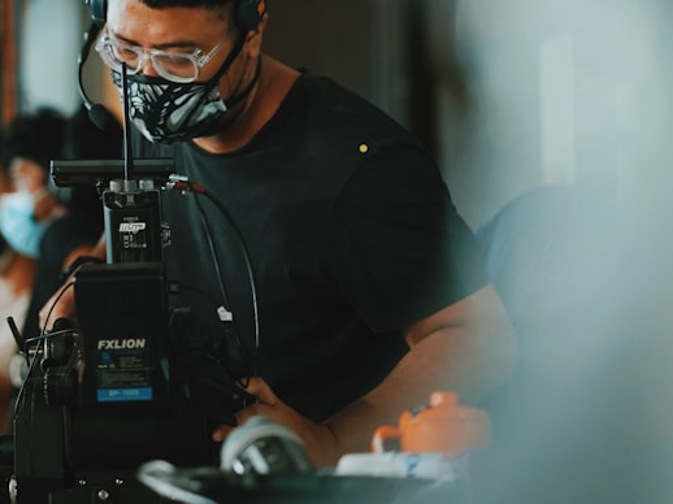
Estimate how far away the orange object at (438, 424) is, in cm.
316.6
